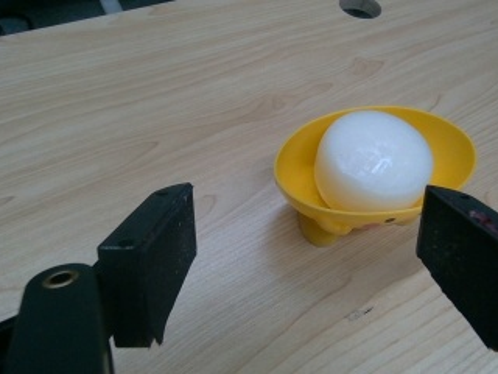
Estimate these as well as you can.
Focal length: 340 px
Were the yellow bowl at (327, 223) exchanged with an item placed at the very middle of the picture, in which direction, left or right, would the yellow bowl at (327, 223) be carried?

Left

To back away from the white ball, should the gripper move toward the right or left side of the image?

Left

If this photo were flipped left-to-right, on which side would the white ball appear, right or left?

Left

